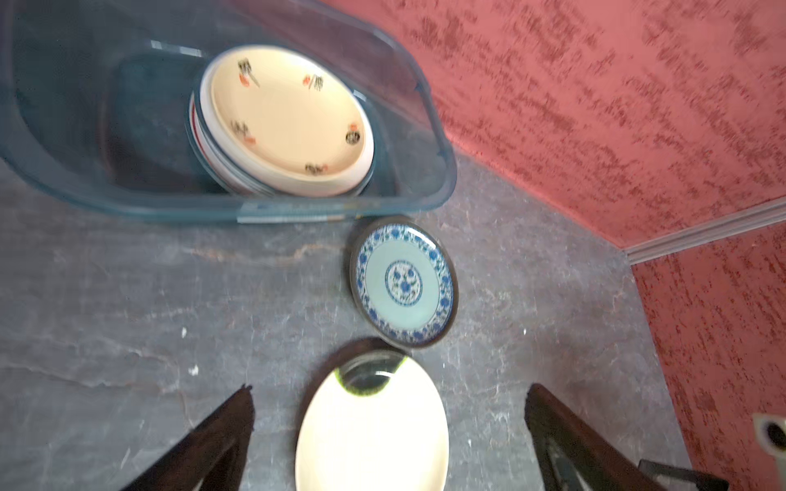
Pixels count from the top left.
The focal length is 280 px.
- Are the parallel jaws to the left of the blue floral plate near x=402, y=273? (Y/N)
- Y
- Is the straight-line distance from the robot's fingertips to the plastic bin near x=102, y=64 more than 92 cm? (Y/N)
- N
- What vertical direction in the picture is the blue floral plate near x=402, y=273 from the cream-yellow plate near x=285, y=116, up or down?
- Down
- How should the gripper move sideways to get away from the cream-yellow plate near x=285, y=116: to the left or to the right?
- Right
